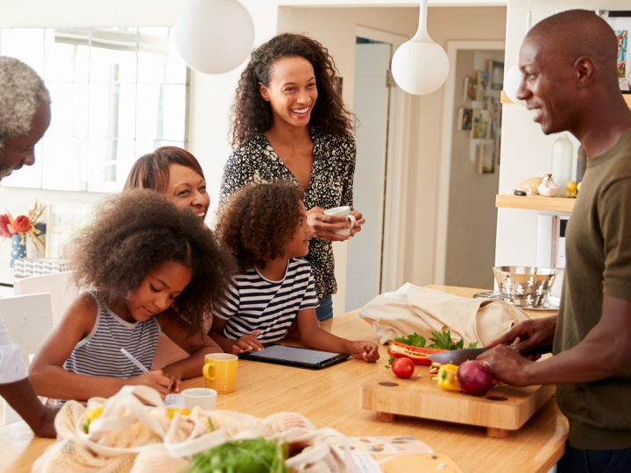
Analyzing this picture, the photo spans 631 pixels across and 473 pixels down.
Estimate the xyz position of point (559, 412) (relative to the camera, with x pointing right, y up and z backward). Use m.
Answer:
(0.50, -0.36, -1.73)

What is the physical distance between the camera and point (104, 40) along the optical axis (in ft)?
16.9

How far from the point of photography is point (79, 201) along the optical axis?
5364 mm

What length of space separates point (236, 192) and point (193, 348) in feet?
1.55

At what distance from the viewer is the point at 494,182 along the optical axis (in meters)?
6.76

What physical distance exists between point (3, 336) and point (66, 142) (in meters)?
4.23

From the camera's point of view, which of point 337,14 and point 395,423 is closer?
point 395,423

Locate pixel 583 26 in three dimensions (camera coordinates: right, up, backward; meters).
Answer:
(0.44, 0.34, -1.39)

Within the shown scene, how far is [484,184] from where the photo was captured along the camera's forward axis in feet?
21.9

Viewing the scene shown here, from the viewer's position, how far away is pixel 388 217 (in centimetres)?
611

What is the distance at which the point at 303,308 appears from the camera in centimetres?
227

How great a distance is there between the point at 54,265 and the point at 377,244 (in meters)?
2.26

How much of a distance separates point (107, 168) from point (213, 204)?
77 cm

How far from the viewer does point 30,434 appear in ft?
4.87

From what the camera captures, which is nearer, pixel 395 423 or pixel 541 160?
pixel 395 423

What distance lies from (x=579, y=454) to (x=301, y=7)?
3.71 metres

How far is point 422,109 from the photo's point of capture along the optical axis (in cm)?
620

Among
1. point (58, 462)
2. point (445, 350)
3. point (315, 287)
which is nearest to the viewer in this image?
point (58, 462)

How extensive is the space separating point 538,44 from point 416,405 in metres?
0.68

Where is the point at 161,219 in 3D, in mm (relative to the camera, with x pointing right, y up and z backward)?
(-323, 36, -1760)

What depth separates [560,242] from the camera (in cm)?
344

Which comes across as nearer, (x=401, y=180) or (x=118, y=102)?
(x=118, y=102)

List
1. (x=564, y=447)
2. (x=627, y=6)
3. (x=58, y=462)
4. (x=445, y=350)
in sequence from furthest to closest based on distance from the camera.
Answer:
(x=627, y=6), (x=445, y=350), (x=564, y=447), (x=58, y=462)
